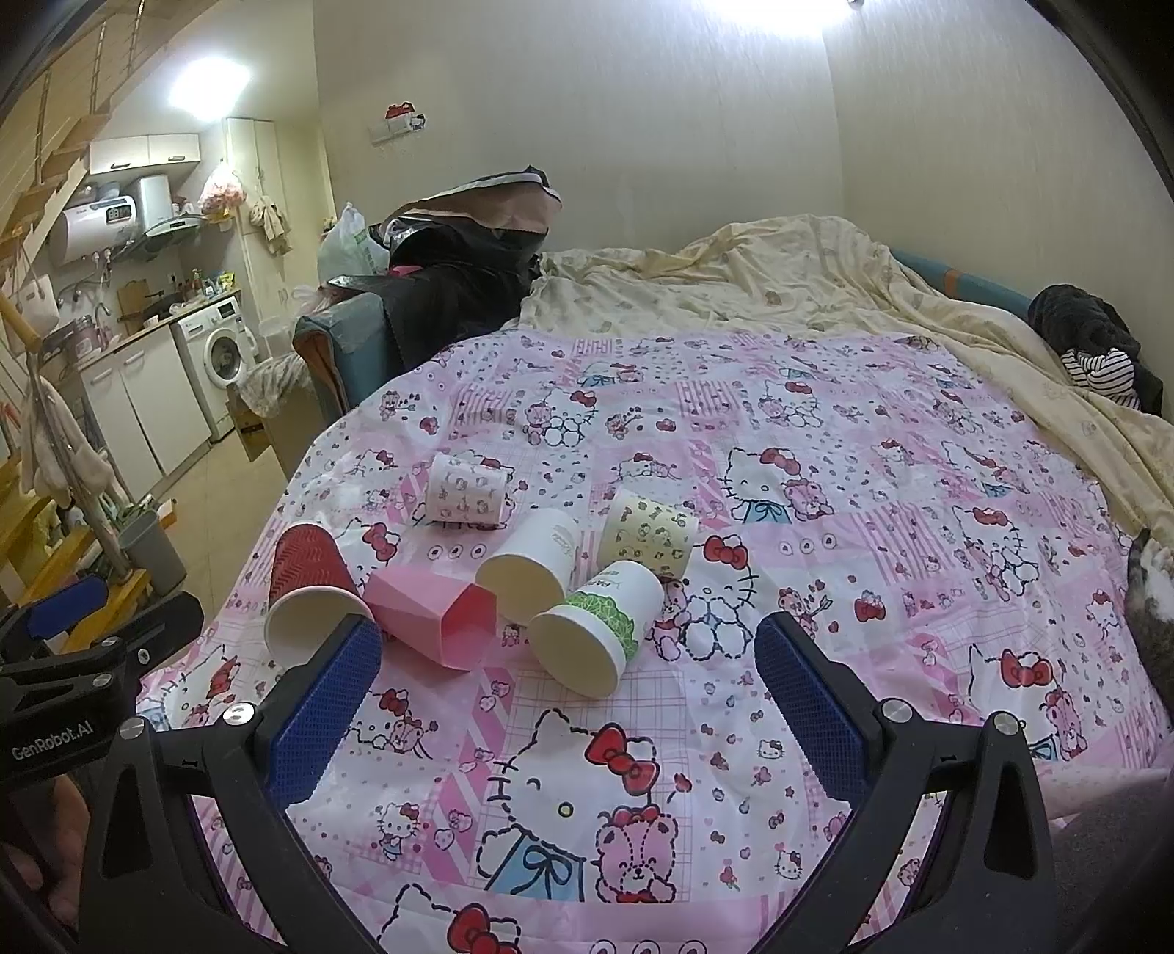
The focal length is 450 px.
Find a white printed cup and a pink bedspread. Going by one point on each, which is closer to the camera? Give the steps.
White printed cup: at (585, 641), depth ≈ 25.7 cm
Pink bedspread: at (870, 492), depth ≈ 40.1 cm
Depths: 25.7 < 40.1
Closer to the camera: white printed cup
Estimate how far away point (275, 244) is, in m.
2.266
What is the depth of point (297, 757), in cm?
6.3
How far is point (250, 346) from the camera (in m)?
2.316
